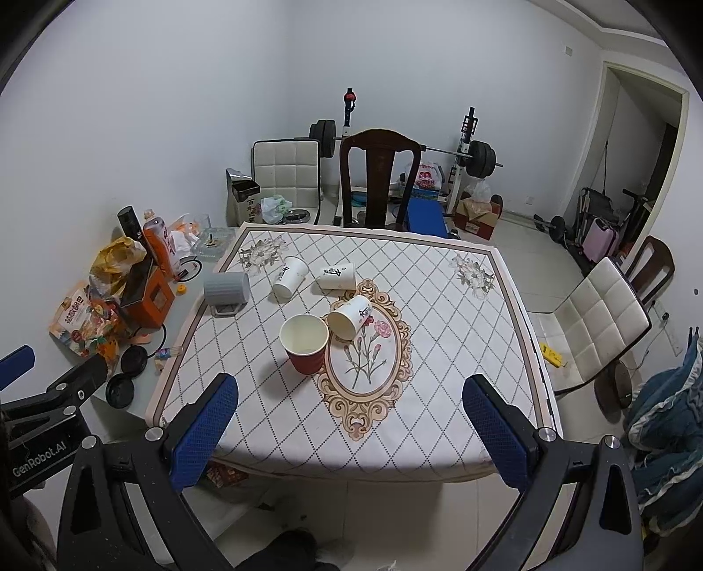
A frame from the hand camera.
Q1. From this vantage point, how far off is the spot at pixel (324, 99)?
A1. approximately 186.7 centimetres

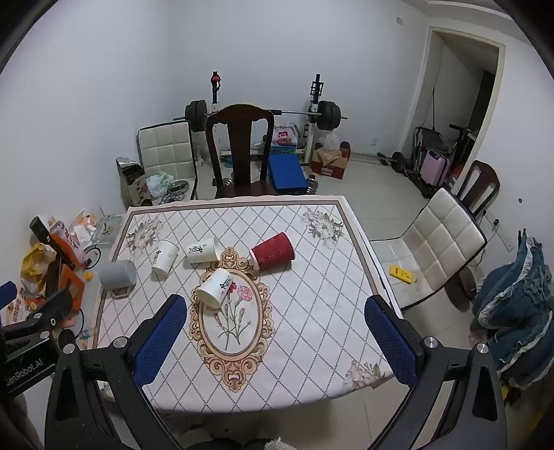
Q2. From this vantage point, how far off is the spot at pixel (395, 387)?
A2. approximately 89.7 centimetres

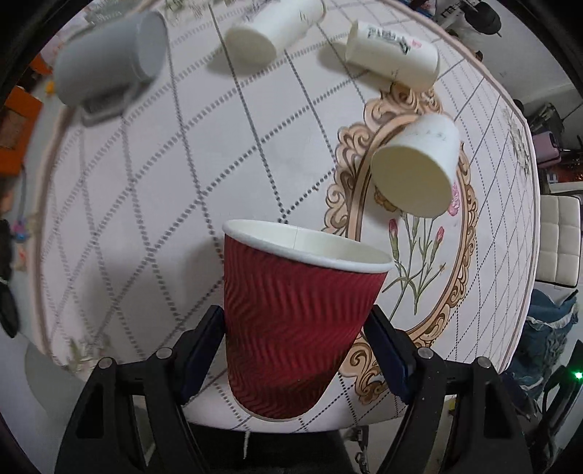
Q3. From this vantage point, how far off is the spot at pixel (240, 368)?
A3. approximately 9.3 centimetres

